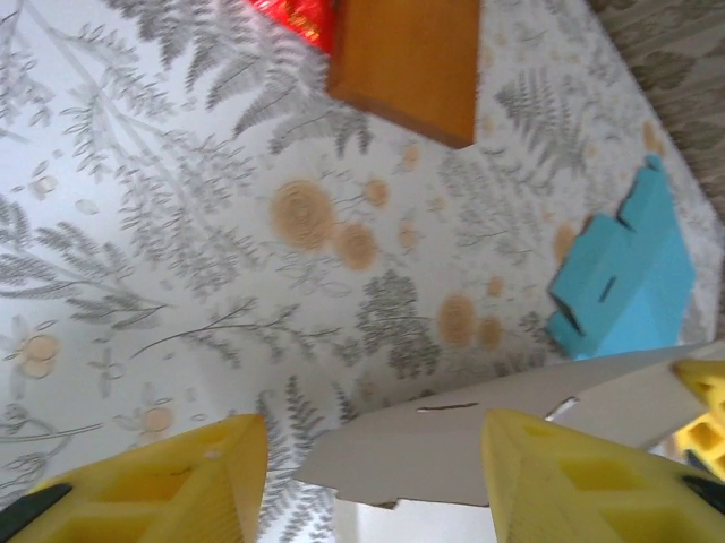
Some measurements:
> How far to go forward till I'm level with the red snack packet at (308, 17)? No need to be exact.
~8 in
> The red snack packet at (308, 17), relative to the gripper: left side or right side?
Left
